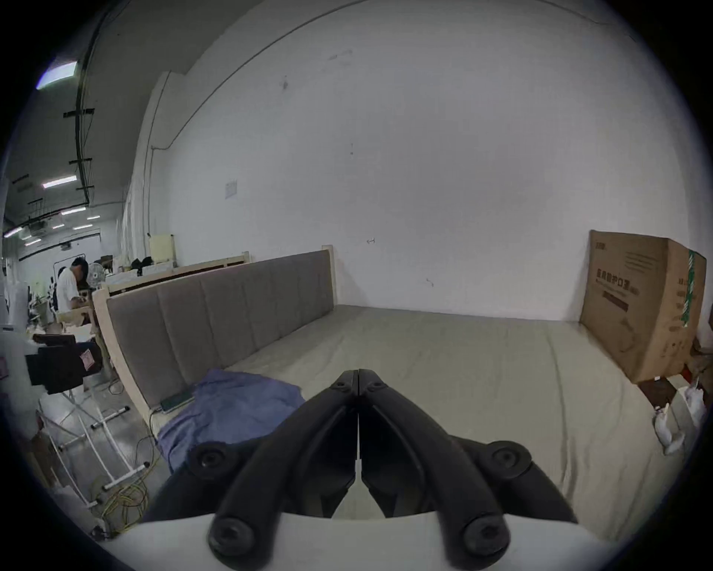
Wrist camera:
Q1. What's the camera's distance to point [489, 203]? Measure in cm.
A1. Close to 84.9 centimetres.

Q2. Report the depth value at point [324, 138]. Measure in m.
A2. About 1.123 metres.

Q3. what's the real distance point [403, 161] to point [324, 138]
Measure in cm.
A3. Looks like 55.2 centimetres.

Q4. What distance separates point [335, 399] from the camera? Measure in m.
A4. Somewhere near 0.080 metres.

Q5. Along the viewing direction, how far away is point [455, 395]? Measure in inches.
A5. I'd estimate 18.9 inches.

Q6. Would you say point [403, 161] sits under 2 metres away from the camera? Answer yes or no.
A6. Yes.

